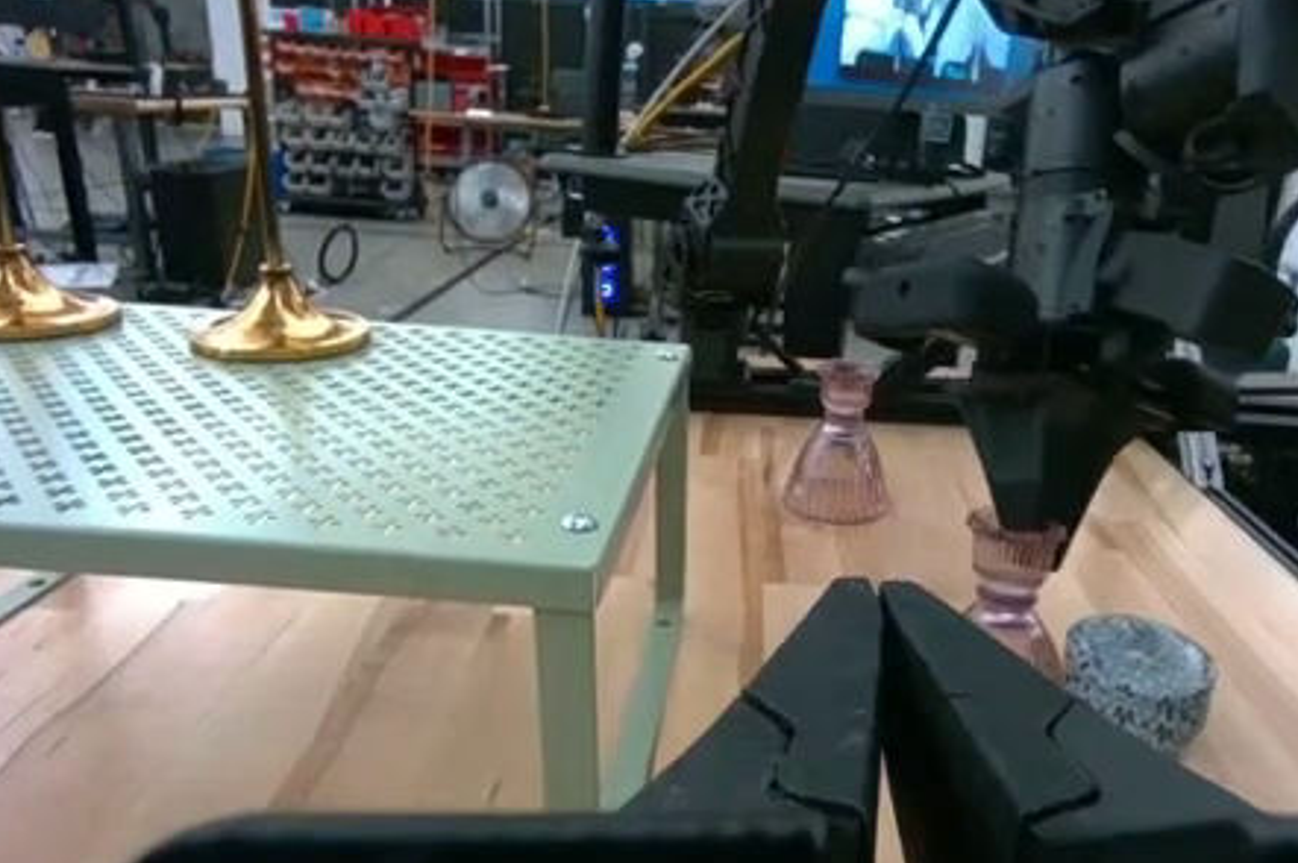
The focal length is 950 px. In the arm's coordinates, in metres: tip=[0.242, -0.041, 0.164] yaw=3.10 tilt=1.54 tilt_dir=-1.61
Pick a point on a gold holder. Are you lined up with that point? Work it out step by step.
Gold holder: pixel (16, 309)
Going straight down, the gripper lands: below the picture
Offset right in the picture ≈ -0.313 m
Offset up in the picture ≈ 0.266 m
Picture right, in the arm's axes = (cos(yaw), sin(yaw)) = (cos(3.10), sin(3.10)) = (-0.999, 0.042)
Picture up, in the arm's axes = (-sin(yaw), cos(yaw)) = (-0.042, -0.999)
Move = offset right * picture right + offset up * picture up = -0.313 * (-0.999, 0.042) + 0.266 * (-0.042, -0.999) = (0.302, -0.279) m
Goal = tip + move = (0.242, -0.041) + (0.302, -0.279) = (0.544, -0.320) m
Distance to move = sqrt(0.302^2 + (-0.279)^2) = 0.411 m
Lined up (within 0.02 m)? 0.411 >= 0.02, so no
